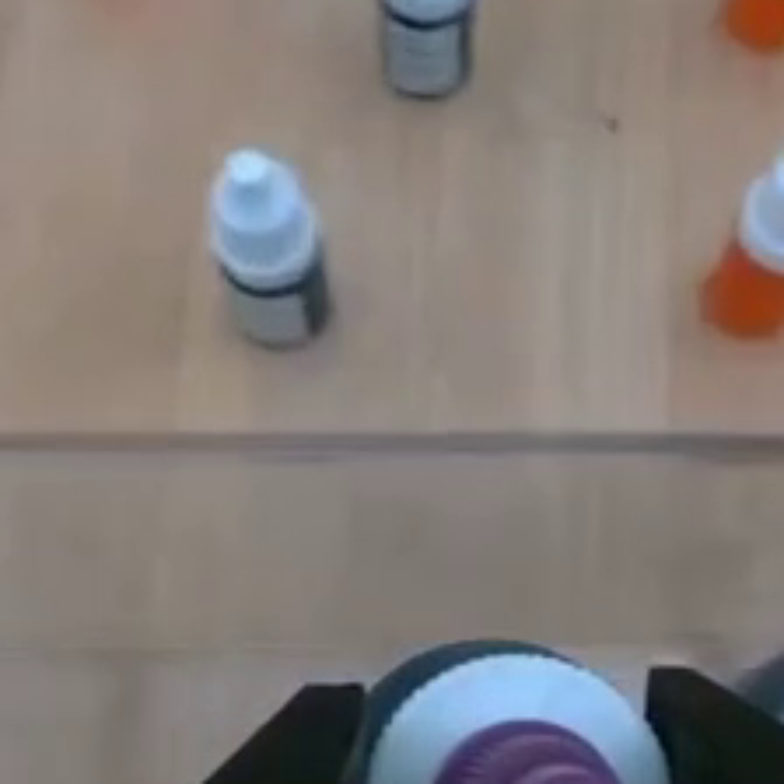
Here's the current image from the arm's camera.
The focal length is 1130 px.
Q: Would the whitish cap at column 257, row 201 go between two walls 0.03 m apart? (yes/no)
A: Yes.
